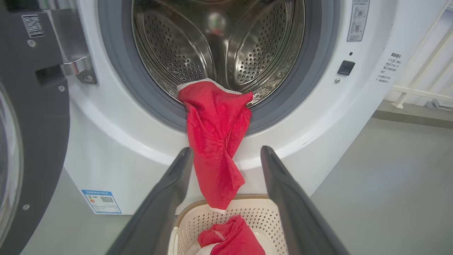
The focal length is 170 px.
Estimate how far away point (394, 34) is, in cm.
22.7
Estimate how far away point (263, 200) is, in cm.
42.6
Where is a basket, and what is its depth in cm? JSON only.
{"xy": [257, 208], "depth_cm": 43.6}
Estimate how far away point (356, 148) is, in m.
0.85
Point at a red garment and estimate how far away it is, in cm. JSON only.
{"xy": [219, 114], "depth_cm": 31.4}
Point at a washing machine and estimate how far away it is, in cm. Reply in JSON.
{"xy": [104, 53], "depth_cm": 22.8}
